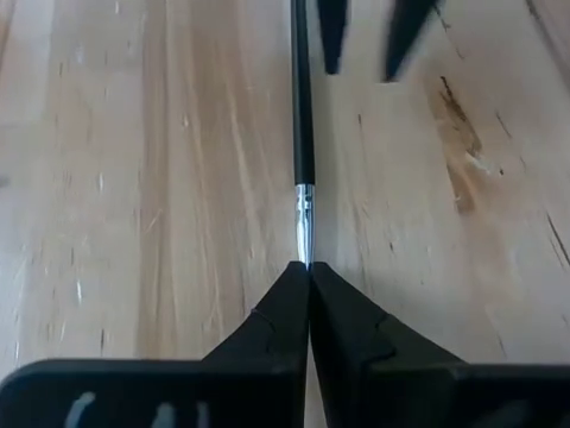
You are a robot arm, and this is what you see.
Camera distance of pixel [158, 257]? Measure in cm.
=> 9.6 centimeters
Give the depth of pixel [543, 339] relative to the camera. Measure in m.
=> 0.089 meters
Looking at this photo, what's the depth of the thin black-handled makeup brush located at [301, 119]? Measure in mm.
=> 107 millimeters
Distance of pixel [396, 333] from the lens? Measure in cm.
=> 6.7 centimeters
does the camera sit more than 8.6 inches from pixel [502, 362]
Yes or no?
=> No
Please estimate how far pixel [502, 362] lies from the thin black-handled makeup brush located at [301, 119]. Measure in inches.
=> 3.1 inches
